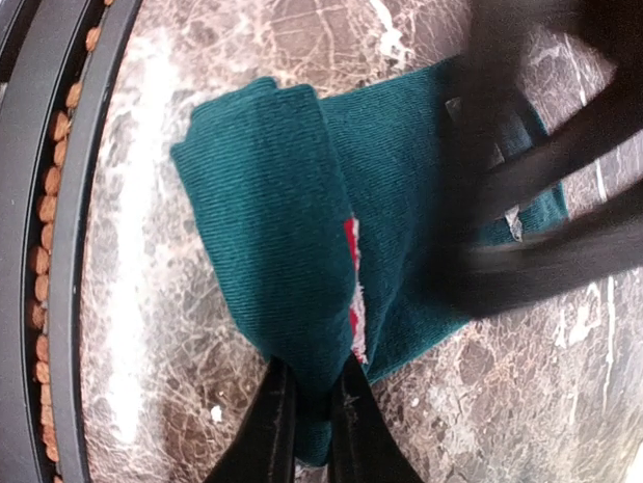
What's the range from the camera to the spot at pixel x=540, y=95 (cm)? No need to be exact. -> Roughly 13cm.
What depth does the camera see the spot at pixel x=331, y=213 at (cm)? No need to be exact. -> Its depth is about 7cm.
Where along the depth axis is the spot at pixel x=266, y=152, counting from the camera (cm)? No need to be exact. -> The camera is 6cm from the spot at pixel x=266, y=152.
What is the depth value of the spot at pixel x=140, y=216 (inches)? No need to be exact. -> I'd estimate 3in.
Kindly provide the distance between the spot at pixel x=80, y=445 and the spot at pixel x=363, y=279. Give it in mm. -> That's roughly 101mm.
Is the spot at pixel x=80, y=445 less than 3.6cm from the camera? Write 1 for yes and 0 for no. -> 0
